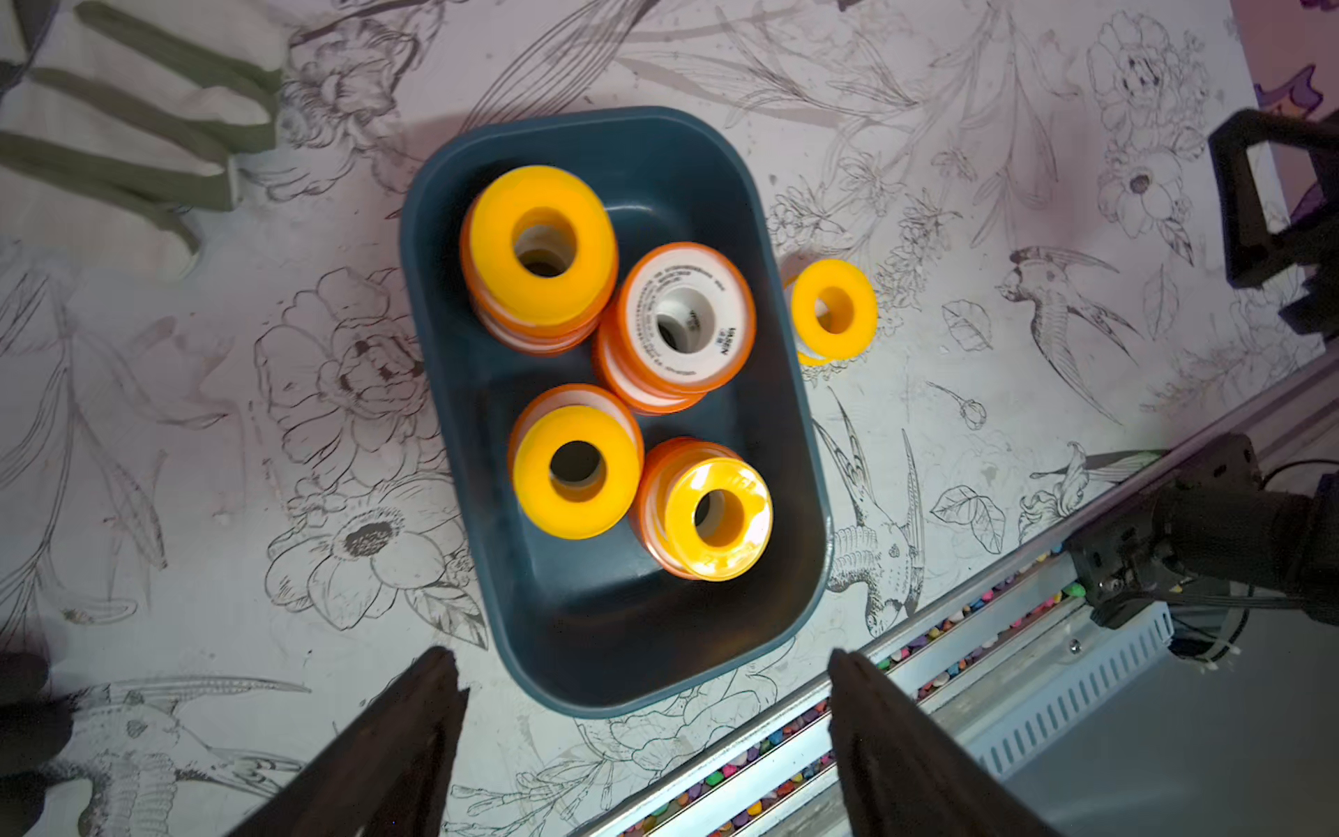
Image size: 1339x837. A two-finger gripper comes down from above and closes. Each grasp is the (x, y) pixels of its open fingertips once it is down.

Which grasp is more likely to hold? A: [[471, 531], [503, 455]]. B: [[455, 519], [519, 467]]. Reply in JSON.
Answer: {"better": "B", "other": "too_narrow"}

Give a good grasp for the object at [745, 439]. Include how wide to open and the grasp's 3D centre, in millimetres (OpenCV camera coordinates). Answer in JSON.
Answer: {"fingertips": [[435, 444], [508, 424]], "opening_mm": 34, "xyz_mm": [-85, 11, 225]}

